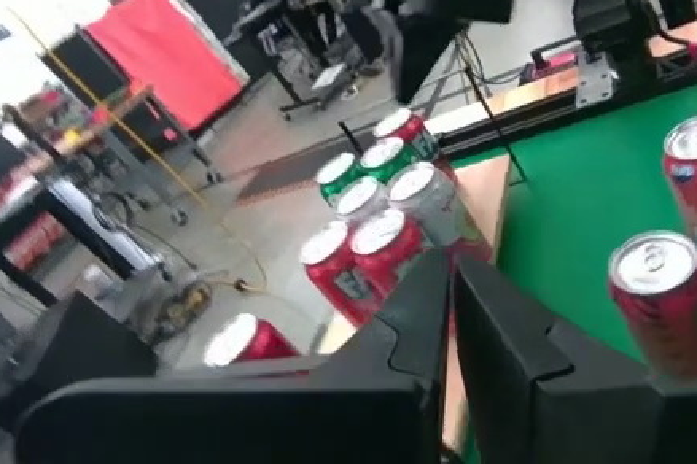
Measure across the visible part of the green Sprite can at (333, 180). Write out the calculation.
Actual span ≈ 5.7 cm
Edge pixels: (321, 193), (355, 159)
Span in pixels = √((355 - 321)² + (193 - 159)²) = 48 px
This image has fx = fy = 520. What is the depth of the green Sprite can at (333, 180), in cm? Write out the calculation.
Depth = focal length × actual span / span in pixels = 520 × 5.7 / 48 = 61.8 cm
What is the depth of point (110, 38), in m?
4.97
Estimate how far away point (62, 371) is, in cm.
202.7
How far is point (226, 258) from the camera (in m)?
3.15
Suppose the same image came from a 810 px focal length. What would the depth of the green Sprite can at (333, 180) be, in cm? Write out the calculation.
Depth = focal length × actual span / span in pixels = 810 × 5.7 / 48 = 96.2 cm
